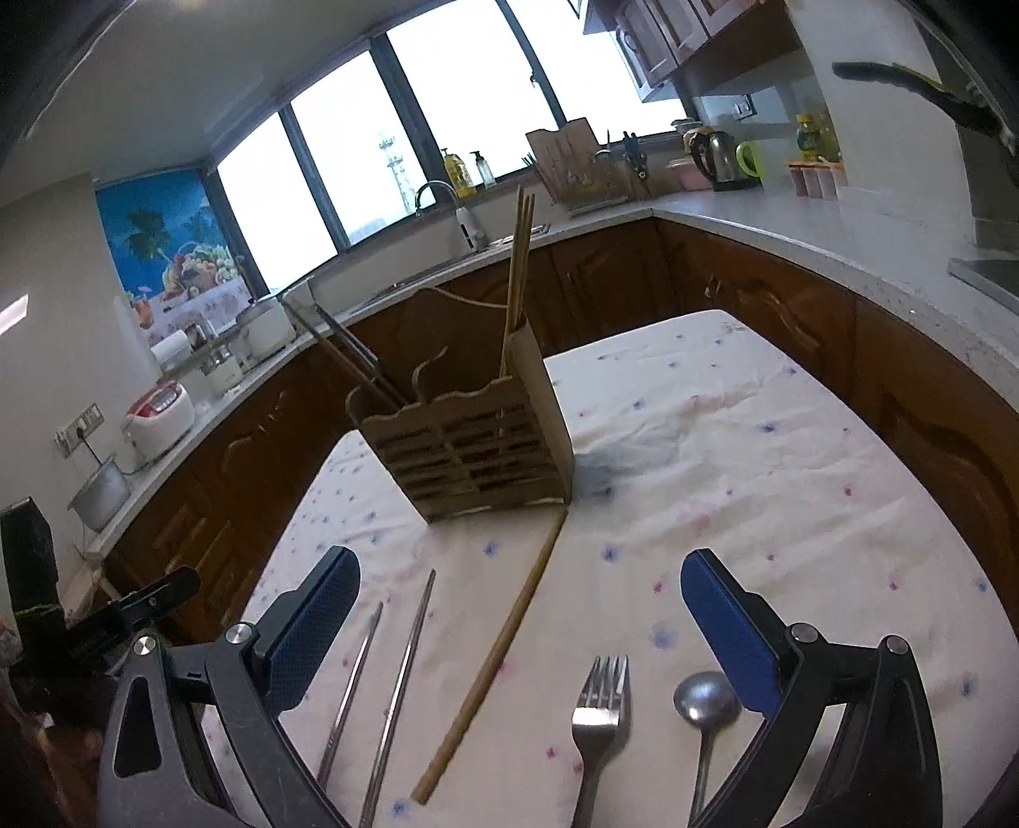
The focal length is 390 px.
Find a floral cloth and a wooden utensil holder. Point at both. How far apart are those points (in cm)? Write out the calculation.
Floral cloth: at (705, 441), depth ≈ 30.3 cm
Wooden utensil holder: at (493, 446), depth ≈ 29.1 cm
Gap in the image plane ≈ 17.6 cm
Depth gap = 30.3 − 29.1 = 1.2 cm
Distance = √(gap in the image plane² + depth gap²) = √(17.6² + 1.2²) = 17.6 cm
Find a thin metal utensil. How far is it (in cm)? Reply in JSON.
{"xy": [373, 625], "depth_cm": 27.2}
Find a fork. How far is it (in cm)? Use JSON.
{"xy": [599, 717], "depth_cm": 15.5}
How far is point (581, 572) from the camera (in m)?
0.251
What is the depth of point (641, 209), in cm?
105.0
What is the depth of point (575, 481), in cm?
32.8
